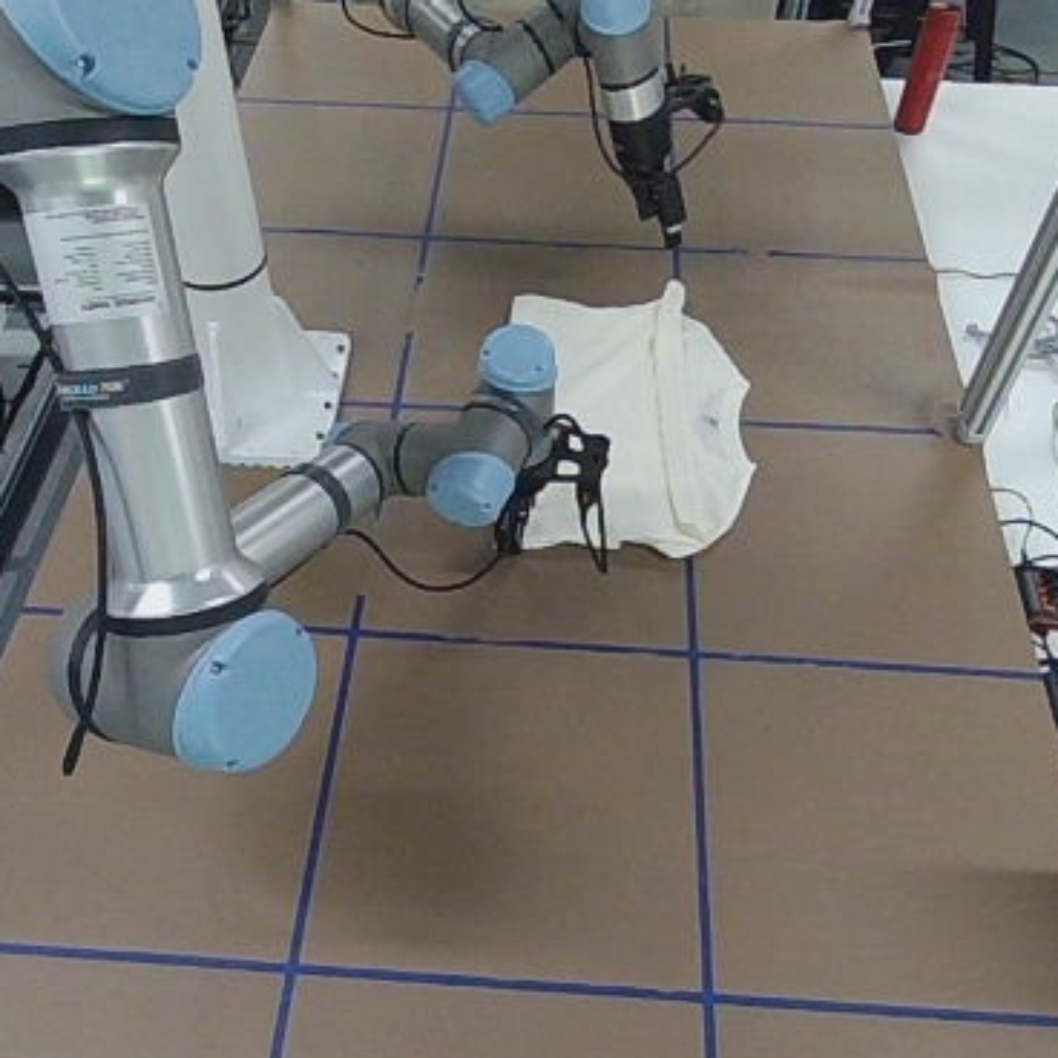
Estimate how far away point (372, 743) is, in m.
1.164
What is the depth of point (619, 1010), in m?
0.998
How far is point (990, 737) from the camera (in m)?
1.169
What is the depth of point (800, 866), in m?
1.081
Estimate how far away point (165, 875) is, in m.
1.073
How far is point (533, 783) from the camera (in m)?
1.132
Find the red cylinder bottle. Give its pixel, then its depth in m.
(938, 41), 1.961 m
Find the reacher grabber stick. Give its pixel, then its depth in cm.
(1053, 343), 169.3 cm
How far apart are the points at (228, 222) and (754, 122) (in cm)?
114.8
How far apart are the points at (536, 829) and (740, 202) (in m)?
1.218
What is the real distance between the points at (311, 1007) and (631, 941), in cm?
31.2
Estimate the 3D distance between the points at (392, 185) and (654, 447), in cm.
74.2
